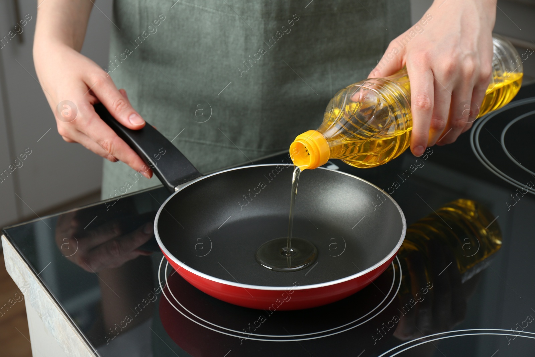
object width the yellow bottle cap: 0.03 meters
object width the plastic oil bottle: 0.08 meters
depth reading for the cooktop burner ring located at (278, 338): 0.59 meters
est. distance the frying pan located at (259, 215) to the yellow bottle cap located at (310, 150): 0.15 meters
